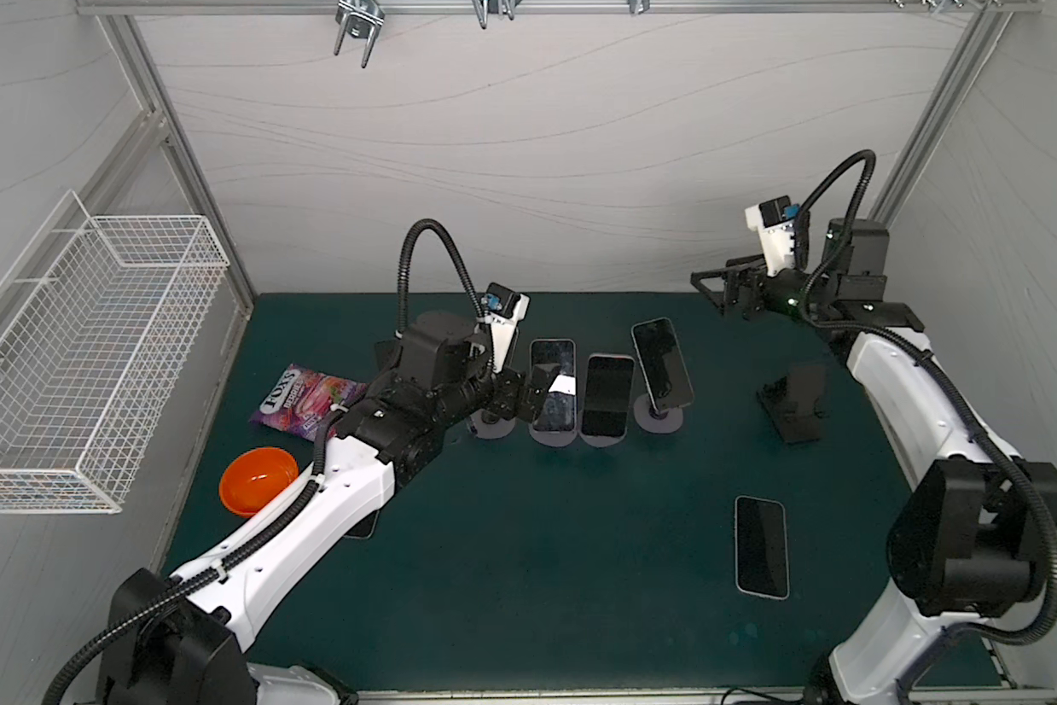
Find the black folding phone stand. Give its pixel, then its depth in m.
(399, 352), 0.591 m
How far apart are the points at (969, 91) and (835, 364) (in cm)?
58.2
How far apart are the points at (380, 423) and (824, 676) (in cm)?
56.1
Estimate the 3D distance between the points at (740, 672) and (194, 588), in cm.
69.8
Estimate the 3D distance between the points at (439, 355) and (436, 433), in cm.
8.5
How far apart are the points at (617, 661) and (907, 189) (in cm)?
90.2
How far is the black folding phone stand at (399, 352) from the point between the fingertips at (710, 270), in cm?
48.3
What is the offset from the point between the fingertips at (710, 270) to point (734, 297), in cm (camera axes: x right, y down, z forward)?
0.4, 4.5, -8.5
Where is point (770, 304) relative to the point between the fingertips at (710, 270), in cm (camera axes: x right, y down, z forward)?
4.9, 5.4, -9.0
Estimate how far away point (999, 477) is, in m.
0.50
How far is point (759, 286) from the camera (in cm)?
77.5
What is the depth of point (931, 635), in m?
0.55
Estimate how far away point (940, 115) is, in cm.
96.1
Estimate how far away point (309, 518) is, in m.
0.49
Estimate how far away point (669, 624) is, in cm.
84.7
